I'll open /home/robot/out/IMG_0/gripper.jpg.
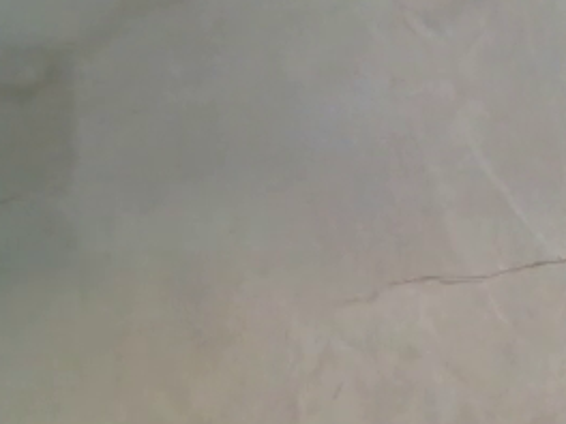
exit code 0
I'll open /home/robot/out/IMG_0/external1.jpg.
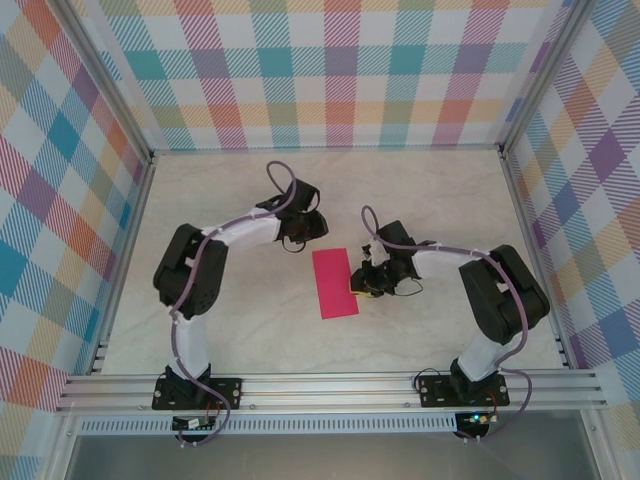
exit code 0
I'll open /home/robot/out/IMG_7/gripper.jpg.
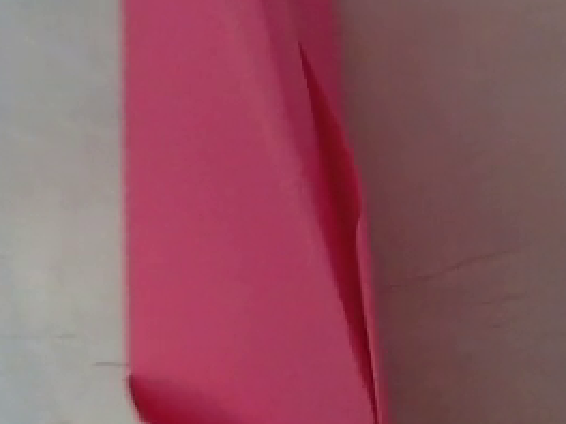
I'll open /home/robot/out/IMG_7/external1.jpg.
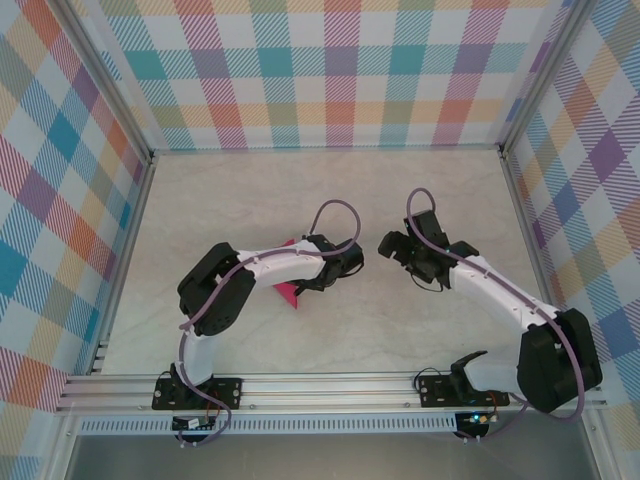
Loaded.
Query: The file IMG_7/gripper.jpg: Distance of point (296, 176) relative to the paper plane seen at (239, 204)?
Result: approximately 1.6 cm
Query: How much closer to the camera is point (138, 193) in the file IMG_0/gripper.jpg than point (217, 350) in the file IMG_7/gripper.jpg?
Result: 2.7 cm
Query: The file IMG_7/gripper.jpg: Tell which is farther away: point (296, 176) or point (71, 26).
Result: point (71, 26)
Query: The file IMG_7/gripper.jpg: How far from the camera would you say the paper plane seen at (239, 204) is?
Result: approximately 14.7 cm
